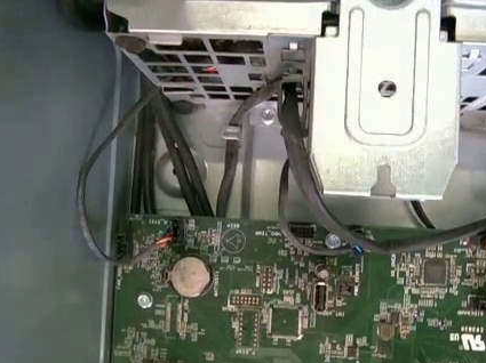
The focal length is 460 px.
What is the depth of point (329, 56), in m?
0.15
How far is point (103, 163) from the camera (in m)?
0.22
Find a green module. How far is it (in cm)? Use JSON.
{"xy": [445, 349], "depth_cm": 22.6}
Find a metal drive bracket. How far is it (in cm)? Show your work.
Pixel: (383, 121)
Edges: (313, 69), (459, 73)
Span in pixels = sqrt((459 - 313)**2 + (73 - 69)**2) = 146 px
Real span ~ 4.8 cm
Depth = focal length * real span / span in pixels = 460 * 4.8 / 146 = 15.1 cm
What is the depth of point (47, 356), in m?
0.17
